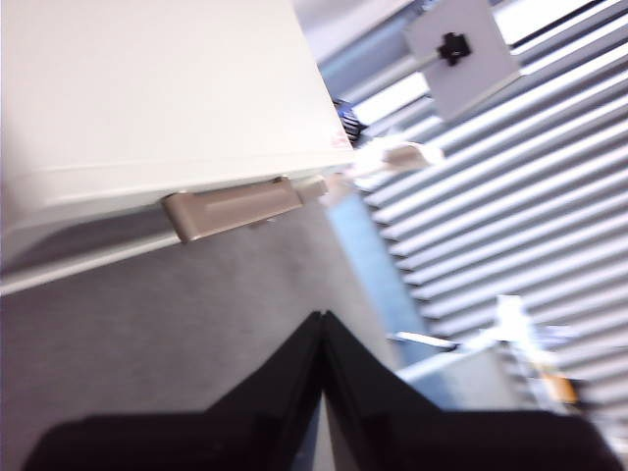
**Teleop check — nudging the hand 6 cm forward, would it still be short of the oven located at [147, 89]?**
Yes

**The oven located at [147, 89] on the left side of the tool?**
Yes

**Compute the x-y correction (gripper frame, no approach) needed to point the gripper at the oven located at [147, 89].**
Left: 9.0 cm / up: 6.1 cm

